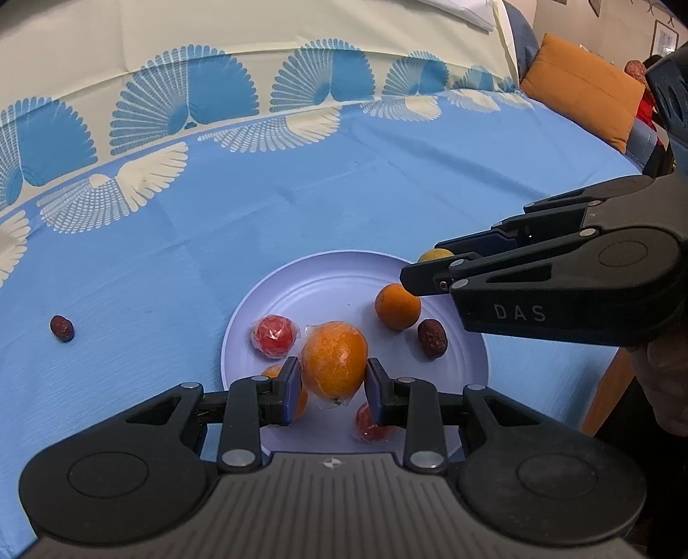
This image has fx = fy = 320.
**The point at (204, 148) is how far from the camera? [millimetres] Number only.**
460

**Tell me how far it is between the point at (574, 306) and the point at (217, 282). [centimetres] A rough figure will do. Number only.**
29

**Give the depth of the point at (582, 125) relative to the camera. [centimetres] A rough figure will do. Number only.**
85

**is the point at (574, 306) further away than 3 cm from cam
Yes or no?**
Yes

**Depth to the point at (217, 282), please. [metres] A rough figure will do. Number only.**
0.30

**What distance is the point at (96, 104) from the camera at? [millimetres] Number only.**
334

